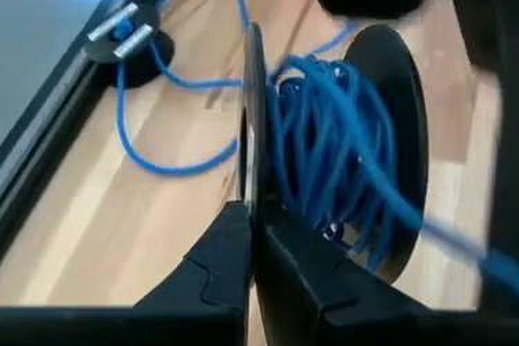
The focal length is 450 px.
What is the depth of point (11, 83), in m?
1.993
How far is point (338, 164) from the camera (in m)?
0.114
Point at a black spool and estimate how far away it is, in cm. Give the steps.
Pixel: (141, 69)
Opposite edges: (99, 66), (160, 30)
Size in the image = √((160 − 99)² + (66 − 30)²) = 71 px
Actual size ≈ 5.7 cm
Depth = focal length × actual size / size in the image = 450 × 5.7 / 71 = 36.1 cm
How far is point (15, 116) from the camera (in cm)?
184.2
